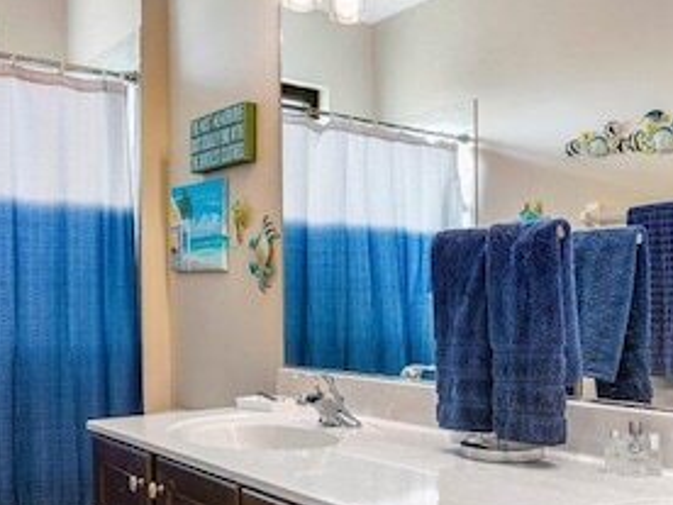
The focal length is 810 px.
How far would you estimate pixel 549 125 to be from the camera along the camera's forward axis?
1571 millimetres

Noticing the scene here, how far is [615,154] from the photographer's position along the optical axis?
143cm

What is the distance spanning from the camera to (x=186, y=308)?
111 inches

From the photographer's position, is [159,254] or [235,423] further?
[159,254]

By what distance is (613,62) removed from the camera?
4.77 ft

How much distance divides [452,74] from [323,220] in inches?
22.8

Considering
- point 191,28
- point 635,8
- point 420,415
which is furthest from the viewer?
point 191,28

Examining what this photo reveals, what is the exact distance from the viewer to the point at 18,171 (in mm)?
2727

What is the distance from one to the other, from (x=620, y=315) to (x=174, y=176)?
6.22 ft

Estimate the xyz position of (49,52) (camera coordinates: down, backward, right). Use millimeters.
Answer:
(-810, -3522, -1167)

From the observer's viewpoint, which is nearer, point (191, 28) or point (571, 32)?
point (571, 32)

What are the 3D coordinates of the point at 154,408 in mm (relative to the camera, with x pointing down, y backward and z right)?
(550, -2862, -630)

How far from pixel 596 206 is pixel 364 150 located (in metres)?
0.76

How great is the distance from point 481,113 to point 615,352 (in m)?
0.60

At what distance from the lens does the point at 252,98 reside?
2.46 meters

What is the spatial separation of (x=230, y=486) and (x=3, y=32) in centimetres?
262

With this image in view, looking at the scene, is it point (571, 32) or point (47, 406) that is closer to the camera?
point (571, 32)

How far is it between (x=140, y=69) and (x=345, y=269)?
4.15ft

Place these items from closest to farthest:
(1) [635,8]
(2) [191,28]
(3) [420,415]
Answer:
(1) [635,8] < (3) [420,415] < (2) [191,28]

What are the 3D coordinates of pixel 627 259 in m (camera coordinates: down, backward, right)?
(0.01, -1.39, 0.51)

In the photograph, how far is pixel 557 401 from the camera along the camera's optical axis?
1.32 meters

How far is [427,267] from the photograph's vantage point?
174 cm

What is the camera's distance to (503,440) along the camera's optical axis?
4.59 feet
